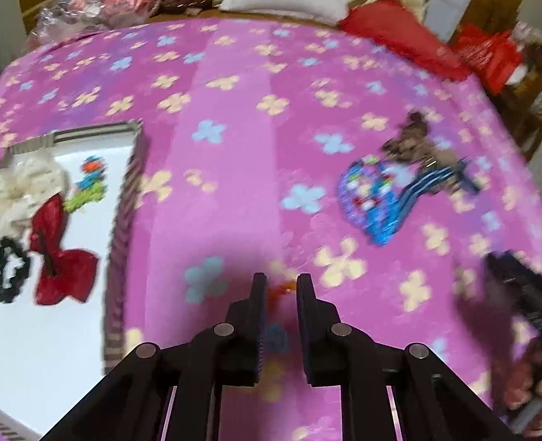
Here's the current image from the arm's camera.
The striped-rimmed box at (x=121, y=216) lies at roughly 18.3cm from the camera.
The z-distance from the camera to the surface at (x=387, y=65) is 45.5cm.
Measured point to point, the striped-rimmed box at (x=121, y=216) and the pink flowered bedspread at (x=242, y=88) are 24.3cm apart.
Relative to the camera, the pink flowered bedspread at (x=242, y=88) sits at a depth of 32.2cm.
